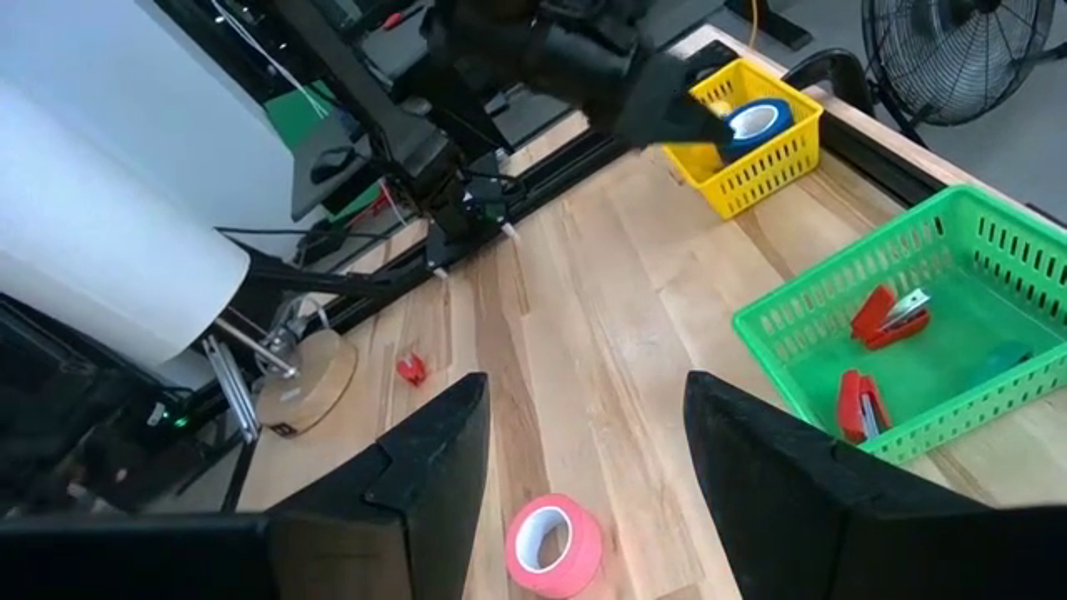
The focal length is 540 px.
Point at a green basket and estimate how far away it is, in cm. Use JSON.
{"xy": [909, 340], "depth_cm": 32.0}
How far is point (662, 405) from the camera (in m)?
0.392
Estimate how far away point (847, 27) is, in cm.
204.4
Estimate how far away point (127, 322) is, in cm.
51.7
